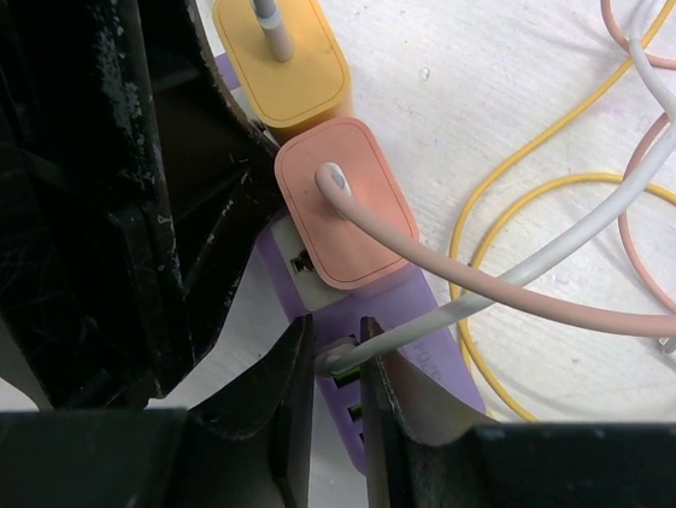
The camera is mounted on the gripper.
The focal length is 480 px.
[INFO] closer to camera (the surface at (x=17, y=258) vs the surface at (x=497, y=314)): The surface at (x=17, y=258)
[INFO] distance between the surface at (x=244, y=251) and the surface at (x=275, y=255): 0.6 in
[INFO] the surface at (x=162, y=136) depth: 3.6 in
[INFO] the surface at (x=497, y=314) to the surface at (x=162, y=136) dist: 5.6 in
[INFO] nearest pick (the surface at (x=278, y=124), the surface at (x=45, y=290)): The surface at (x=45, y=290)
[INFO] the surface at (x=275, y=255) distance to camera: 5.8 in
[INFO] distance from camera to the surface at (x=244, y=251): 5.3 in
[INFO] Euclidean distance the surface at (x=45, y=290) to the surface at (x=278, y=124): 2.8 in
